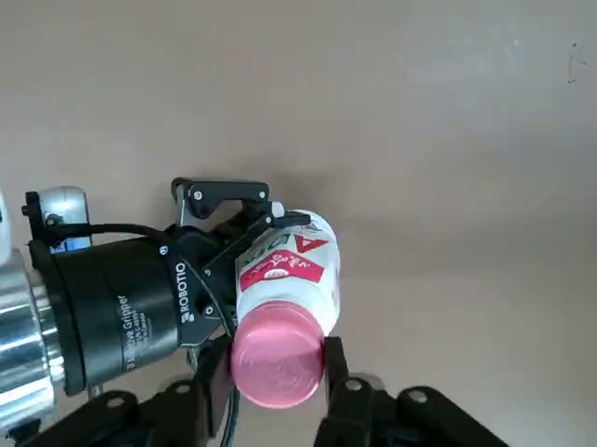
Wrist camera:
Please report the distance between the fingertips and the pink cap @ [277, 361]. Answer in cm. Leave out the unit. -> 1.4
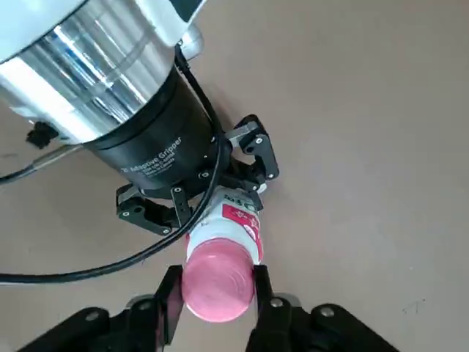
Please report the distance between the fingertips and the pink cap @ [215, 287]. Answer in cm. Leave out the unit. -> 1.0
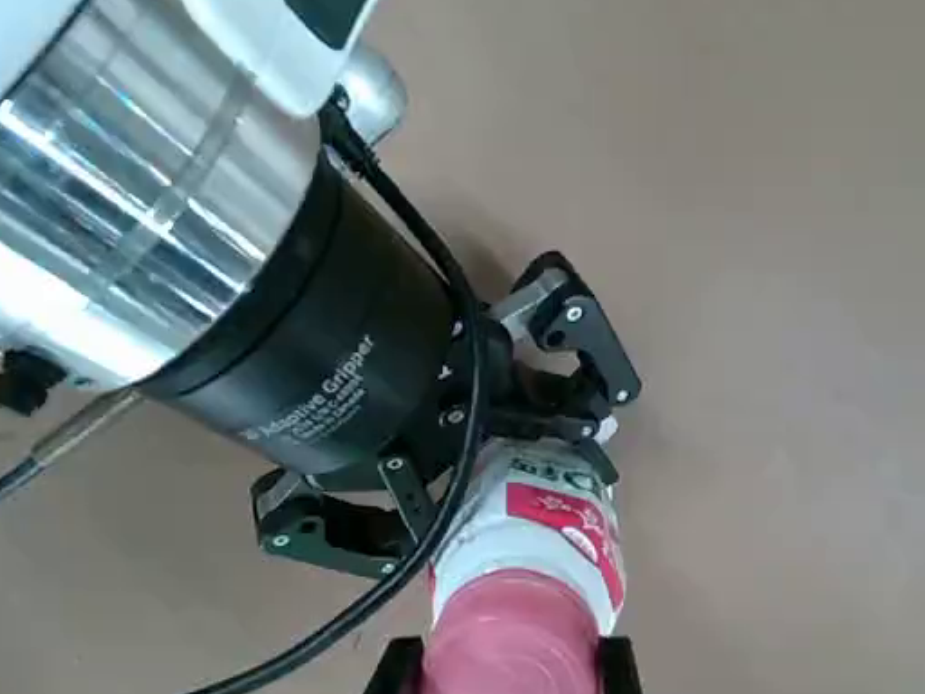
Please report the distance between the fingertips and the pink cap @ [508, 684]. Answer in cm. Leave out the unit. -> 1.3
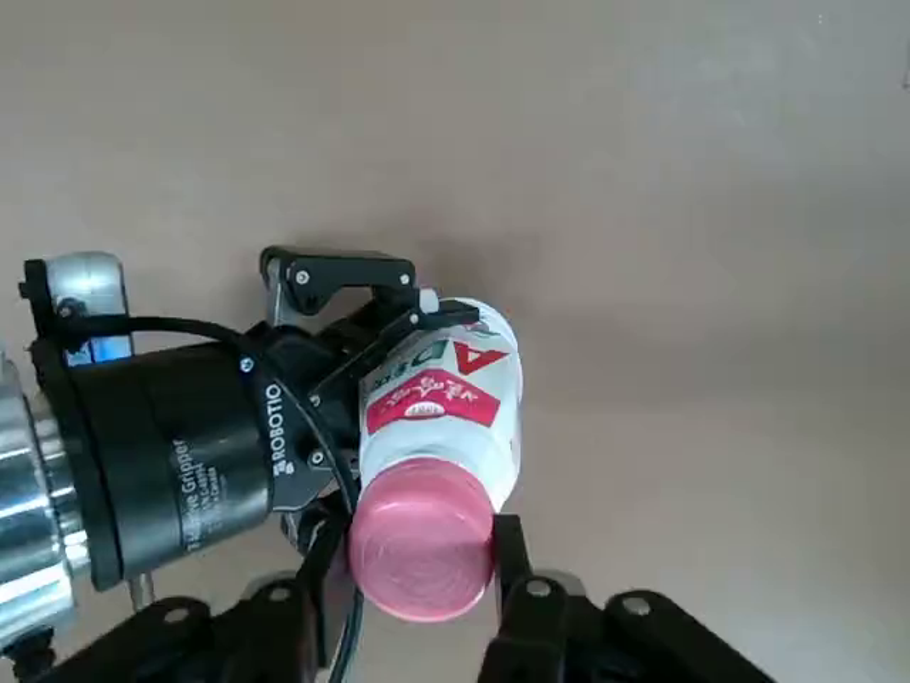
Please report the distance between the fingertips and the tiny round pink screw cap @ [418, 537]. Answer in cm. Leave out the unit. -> 1.4
